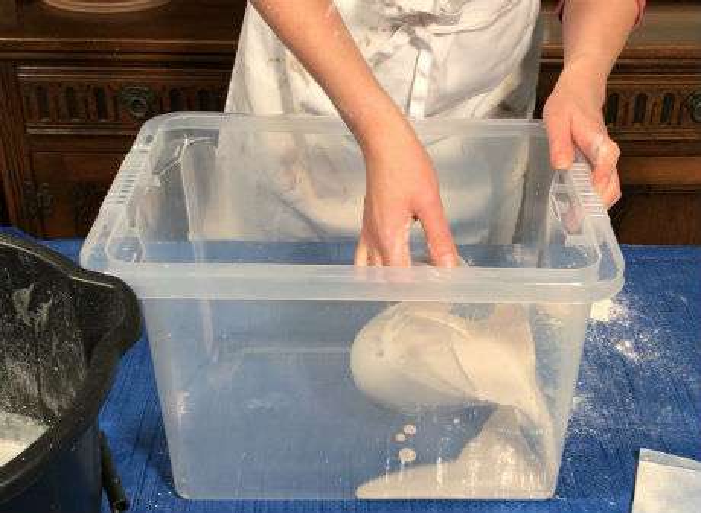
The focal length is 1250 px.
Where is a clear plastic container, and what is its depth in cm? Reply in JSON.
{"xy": [355, 332], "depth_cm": 102.8}
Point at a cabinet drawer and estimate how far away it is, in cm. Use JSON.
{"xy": [113, 96], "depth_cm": 186.0}
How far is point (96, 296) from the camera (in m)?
0.92
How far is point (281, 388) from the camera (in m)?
1.05
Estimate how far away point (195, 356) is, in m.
1.05
